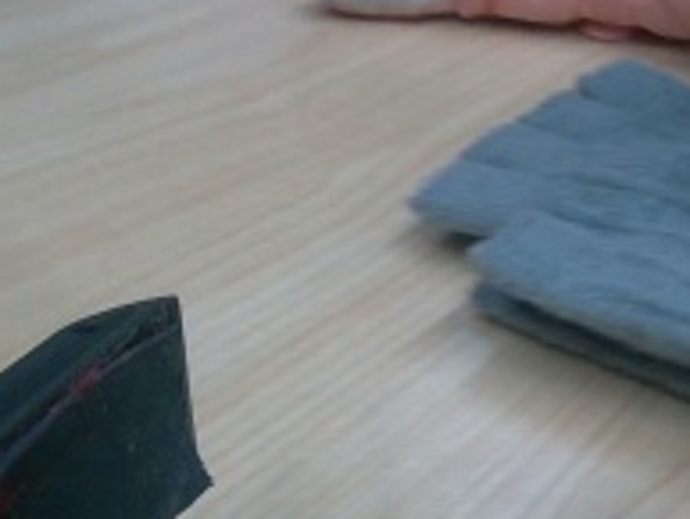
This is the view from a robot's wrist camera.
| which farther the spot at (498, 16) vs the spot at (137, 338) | spot at (498, 16) |
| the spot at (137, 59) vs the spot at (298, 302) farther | spot at (137, 59) |
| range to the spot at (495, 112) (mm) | 266 |
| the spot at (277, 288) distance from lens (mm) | 206 |
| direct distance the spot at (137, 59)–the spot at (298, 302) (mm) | 174 |
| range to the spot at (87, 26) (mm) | 365 |
